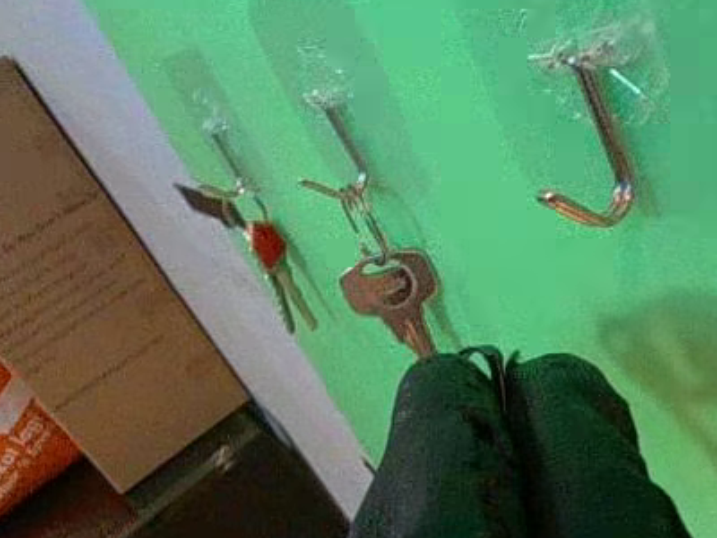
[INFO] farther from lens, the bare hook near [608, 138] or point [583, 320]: point [583, 320]
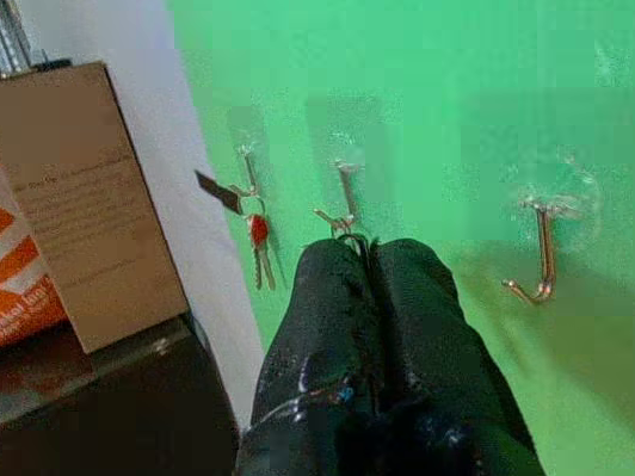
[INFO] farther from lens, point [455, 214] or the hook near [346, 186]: the hook near [346, 186]
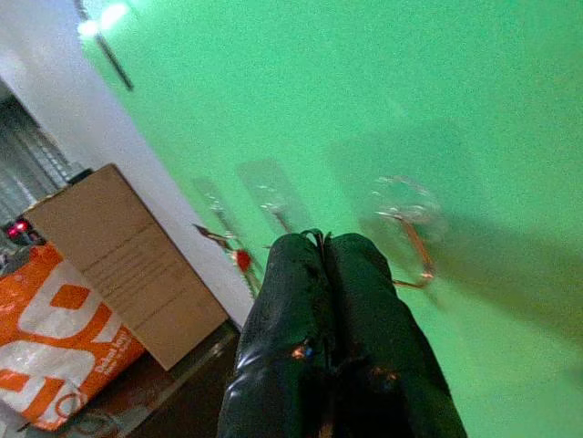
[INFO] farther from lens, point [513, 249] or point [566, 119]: point [513, 249]
